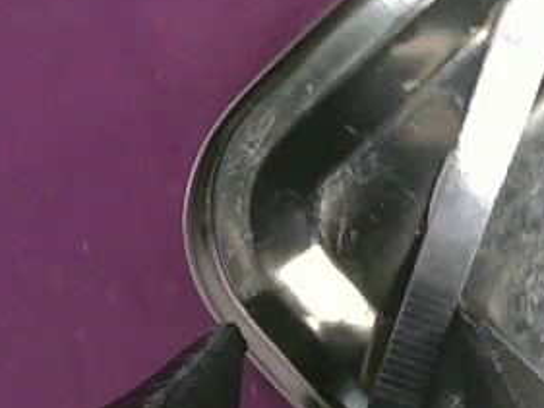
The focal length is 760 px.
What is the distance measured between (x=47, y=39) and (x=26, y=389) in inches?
3.01

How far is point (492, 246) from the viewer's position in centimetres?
14.5

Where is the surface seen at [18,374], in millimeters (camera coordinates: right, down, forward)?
(-55, 38, 176)

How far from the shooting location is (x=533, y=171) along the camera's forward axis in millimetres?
142

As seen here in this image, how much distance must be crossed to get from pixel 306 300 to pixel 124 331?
0.04 metres

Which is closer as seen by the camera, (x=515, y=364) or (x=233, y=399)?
(x=515, y=364)

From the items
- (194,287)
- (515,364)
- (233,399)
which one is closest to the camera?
(515,364)

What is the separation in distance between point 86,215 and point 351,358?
0.06m

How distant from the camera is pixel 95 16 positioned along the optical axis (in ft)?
0.52

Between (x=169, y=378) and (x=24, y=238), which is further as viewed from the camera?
(x=24, y=238)

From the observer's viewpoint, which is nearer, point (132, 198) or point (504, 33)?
point (504, 33)

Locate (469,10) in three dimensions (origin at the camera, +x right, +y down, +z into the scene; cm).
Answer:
(3.8, -3.7, 14.0)

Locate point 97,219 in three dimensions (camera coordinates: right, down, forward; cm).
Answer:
(-3.6, 0.3, 16.6)

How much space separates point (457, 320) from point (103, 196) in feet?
0.26

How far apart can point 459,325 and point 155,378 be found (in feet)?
0.19

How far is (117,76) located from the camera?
0.526ft

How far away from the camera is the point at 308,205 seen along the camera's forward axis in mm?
154

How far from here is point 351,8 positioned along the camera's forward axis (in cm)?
14.6

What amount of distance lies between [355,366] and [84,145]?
0.07m

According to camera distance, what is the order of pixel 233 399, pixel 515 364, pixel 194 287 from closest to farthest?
pixel 515 364 < pixel 233 399 < pixel 194 287

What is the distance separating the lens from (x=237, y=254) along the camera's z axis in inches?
6.24

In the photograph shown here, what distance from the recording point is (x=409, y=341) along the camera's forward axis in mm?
147

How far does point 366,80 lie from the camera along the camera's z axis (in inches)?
5.80
